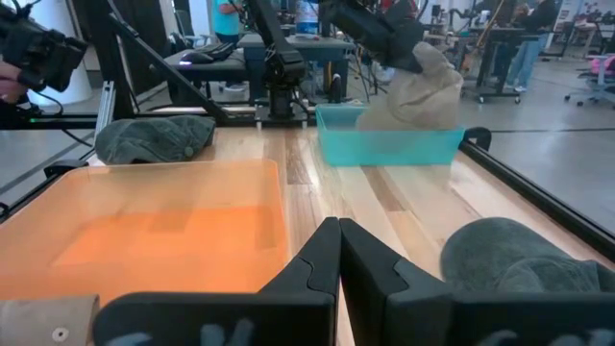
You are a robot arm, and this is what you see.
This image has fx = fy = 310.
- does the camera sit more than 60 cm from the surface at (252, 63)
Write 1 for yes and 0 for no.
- 1
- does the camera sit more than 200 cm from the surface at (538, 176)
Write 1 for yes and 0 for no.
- 1
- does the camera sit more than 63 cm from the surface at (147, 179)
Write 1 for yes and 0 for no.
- 0
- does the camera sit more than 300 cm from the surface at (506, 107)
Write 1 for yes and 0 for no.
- 1
